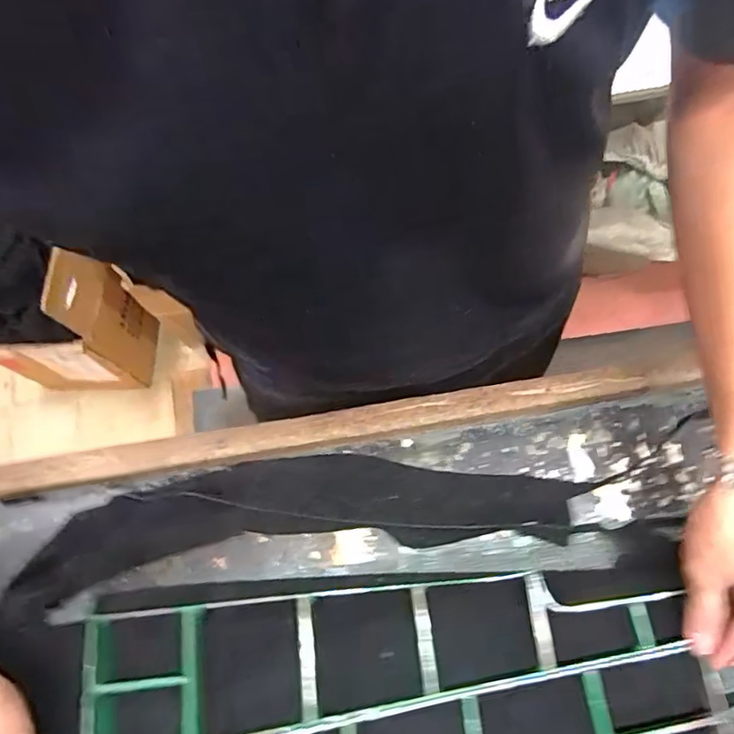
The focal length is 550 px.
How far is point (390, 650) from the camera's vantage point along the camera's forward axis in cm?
41.3

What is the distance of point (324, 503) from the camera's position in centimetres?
50.9

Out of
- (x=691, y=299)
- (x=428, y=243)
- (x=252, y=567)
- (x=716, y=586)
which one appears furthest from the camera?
(x=252, y=567)

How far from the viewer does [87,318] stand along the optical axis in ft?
4.947

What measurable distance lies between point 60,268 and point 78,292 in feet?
0.226

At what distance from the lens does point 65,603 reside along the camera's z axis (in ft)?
1.533

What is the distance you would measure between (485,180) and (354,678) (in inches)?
14.27

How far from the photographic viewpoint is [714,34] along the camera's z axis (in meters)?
0.286

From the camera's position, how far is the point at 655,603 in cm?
37.0

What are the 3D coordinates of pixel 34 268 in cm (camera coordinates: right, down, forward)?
(-76.9, -21.2, 145.5)

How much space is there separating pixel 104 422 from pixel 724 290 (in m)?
1.775

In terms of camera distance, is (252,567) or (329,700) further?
(252,567)

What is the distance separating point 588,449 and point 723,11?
32.5 centimetres

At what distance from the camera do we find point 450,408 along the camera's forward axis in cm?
49.7

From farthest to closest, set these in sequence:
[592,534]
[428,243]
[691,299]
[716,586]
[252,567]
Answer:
[252,567] → [592,534] → [691,299] → [716,586] → [428,243]

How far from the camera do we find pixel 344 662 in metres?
0.409

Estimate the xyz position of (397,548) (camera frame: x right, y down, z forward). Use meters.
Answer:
(0.028, 0.164, 0.475)

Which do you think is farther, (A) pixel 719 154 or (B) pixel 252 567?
(B) pixel 252 567

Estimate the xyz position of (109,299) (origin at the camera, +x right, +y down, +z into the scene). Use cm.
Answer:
(-67.5, -16.1, 162.4)

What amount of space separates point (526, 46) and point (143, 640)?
0.469m

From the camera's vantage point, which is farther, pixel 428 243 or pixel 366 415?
pixel 366 415

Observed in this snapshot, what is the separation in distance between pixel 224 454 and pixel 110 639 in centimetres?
16.9

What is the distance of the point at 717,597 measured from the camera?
32.7 centimetres
